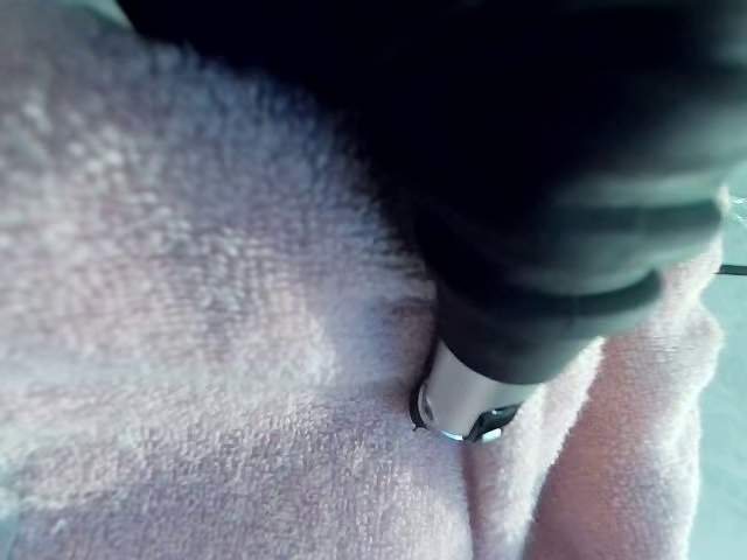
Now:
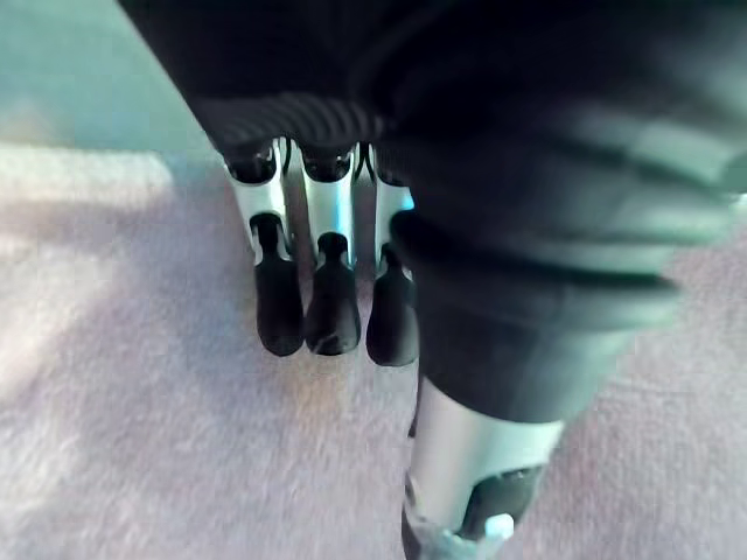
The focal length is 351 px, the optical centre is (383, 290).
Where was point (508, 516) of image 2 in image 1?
on the gripper
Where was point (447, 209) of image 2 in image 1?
on the gripper
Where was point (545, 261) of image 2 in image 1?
on the gripper
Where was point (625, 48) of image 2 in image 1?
on the gripper
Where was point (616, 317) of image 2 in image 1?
on the gripper
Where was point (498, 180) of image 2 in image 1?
on the gripper
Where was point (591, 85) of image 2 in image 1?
on the gripper
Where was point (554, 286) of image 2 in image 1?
on the gripper
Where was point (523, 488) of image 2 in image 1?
on the gripper
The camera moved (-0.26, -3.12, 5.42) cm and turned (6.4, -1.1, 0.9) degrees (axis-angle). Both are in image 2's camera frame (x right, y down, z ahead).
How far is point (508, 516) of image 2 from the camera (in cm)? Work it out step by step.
Match in image 1: it moves with the camera, so can't triangulate
Depth by eye ≈ 8.1 cm
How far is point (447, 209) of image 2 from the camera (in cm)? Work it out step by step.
Match in image 1: it moves with the camera, so can't triangulate
Depth by eye ≈ 6.3 cm
